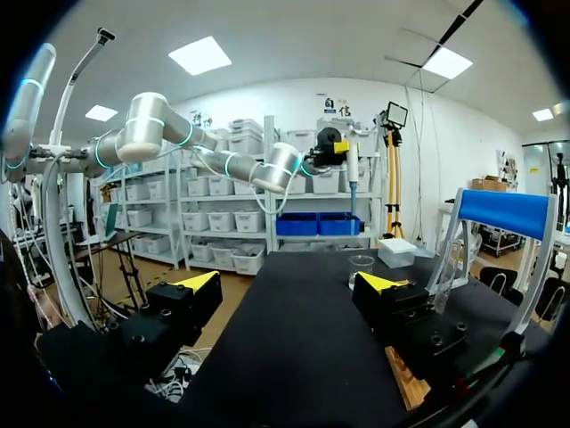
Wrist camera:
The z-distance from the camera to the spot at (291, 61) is 1.8 m.
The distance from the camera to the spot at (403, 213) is 2.3 m.
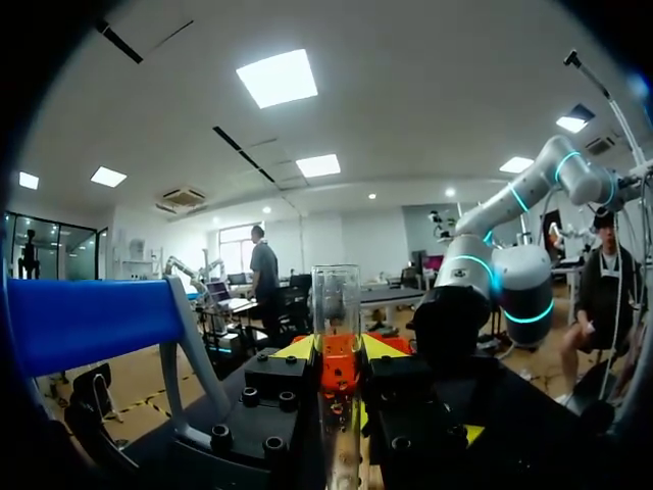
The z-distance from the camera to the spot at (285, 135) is 2.3 m.
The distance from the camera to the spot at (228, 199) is 4.0 m.
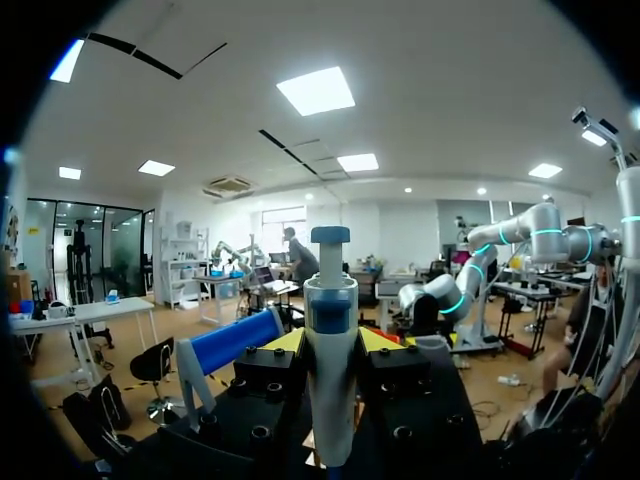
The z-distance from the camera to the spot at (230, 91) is 1.4 m.
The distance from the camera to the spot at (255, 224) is 6.2 m.
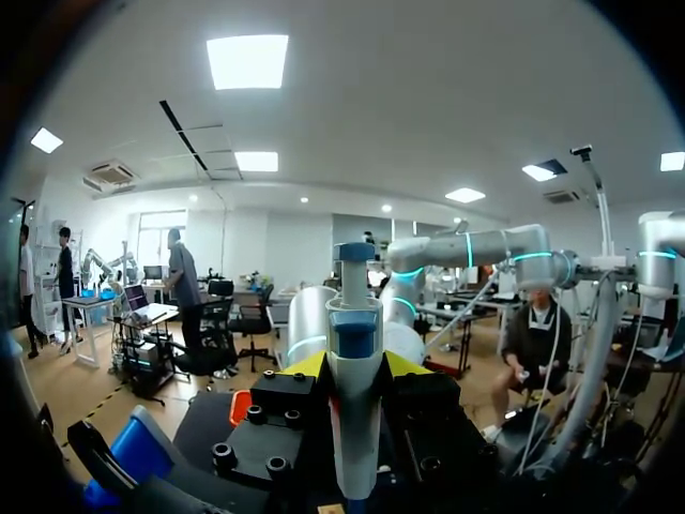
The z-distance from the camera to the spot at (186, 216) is 4.2 m.
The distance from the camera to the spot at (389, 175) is 3.4 m.
